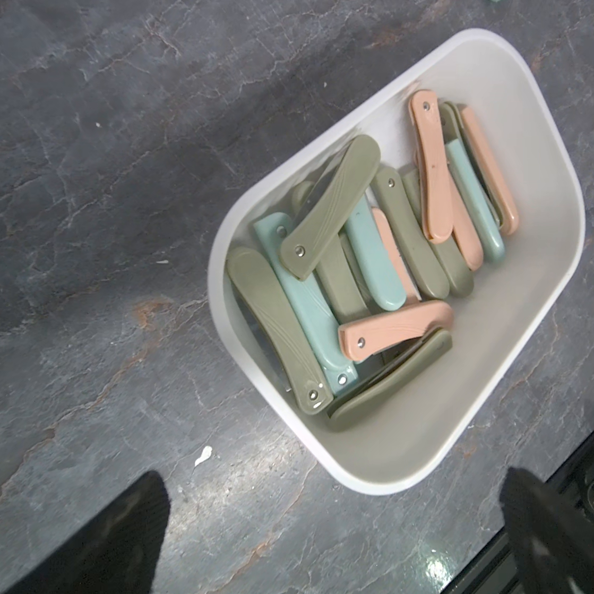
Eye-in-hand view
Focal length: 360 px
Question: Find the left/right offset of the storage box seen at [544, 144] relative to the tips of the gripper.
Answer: Right: 14.7 cm.

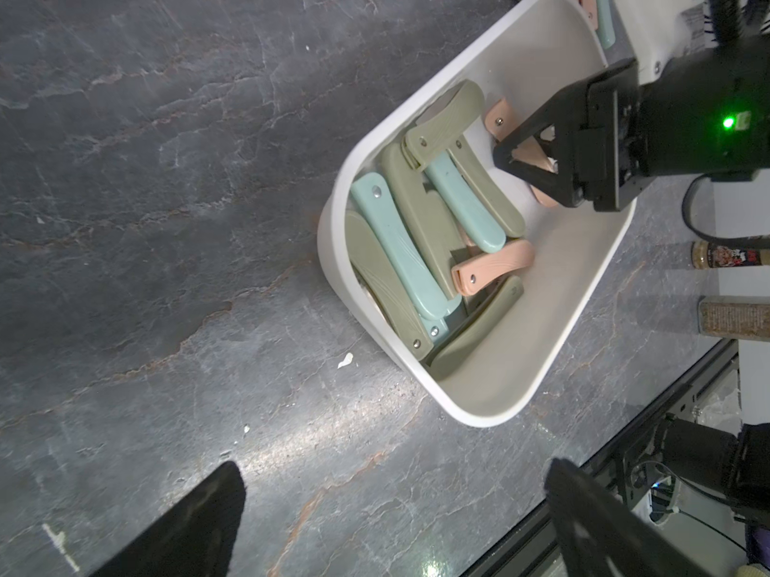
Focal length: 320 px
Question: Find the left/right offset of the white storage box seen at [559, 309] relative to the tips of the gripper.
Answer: Right: 11.2 cm.

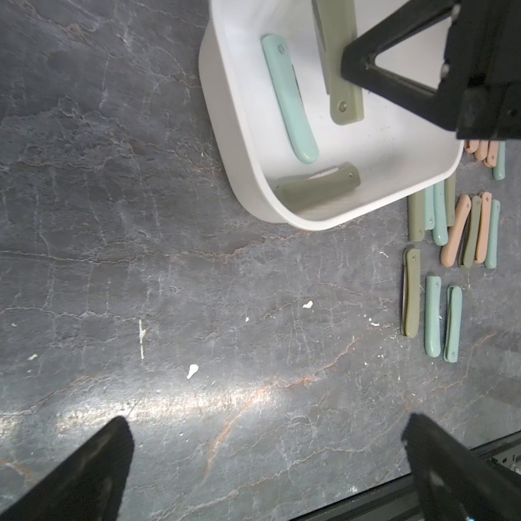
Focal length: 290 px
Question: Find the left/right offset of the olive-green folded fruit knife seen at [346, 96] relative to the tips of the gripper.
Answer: Right: 5.2 cm.

